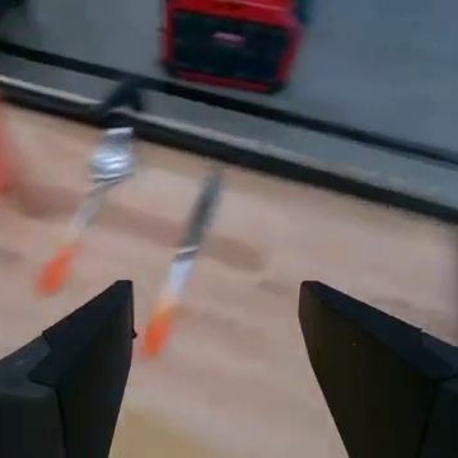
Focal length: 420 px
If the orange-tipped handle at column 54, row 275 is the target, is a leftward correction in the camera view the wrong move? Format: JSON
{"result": "no"}
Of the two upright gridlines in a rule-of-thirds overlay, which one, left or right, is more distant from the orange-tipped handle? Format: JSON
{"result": "right"}
